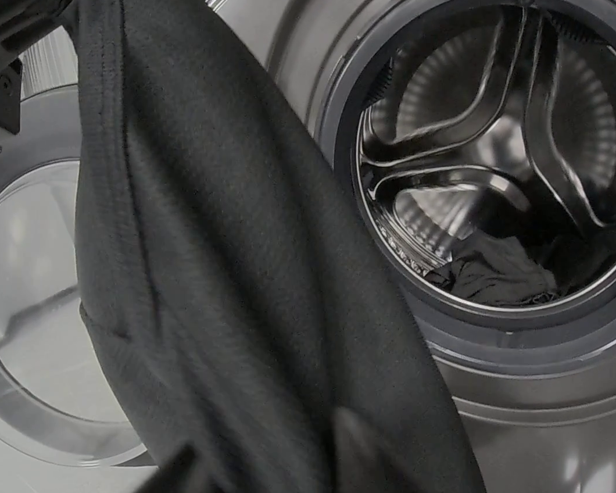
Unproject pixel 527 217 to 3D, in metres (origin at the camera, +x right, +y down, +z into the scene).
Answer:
(0.355, -0.046, 0.431)

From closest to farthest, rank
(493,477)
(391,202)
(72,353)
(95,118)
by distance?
(95,118)
(72,353)
(493,477)
(391,202)

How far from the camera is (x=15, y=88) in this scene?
4.10 inches

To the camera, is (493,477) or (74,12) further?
(493,477)

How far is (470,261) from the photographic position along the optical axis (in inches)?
15.24

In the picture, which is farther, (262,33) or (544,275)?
(544,275)

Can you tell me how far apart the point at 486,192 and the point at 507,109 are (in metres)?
0.139

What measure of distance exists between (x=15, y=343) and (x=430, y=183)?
656 mm

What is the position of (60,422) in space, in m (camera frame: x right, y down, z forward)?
(-0.283, 0.209, 0.248)

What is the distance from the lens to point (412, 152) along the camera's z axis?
20.72 inches

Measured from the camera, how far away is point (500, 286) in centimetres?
33.5

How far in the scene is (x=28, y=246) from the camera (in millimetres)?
213

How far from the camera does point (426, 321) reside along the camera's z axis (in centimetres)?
30.6

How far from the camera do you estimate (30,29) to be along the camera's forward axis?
0.231ft

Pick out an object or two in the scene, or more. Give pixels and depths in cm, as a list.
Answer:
- drum (516, 128): 39.6 cm

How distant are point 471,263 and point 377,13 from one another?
319mm

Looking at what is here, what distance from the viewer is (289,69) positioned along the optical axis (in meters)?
0.267

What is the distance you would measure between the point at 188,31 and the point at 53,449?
1.227 feet
